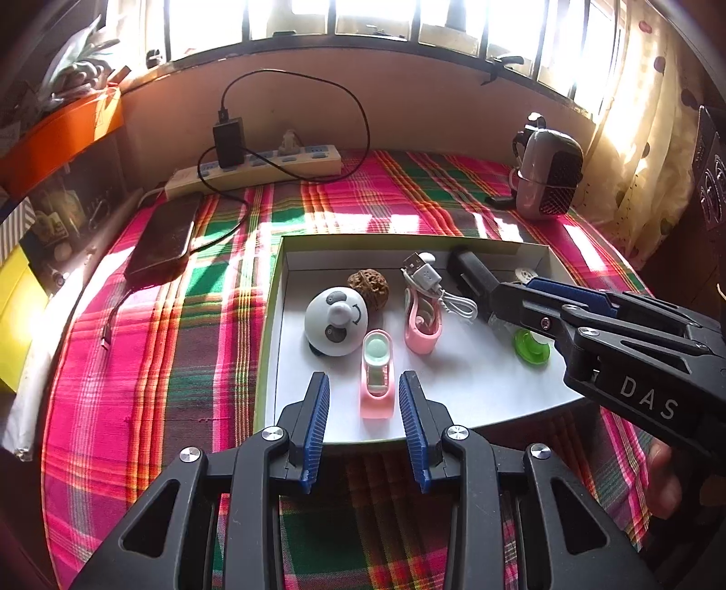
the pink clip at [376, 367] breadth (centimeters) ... 1.7
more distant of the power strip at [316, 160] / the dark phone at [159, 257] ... power strip
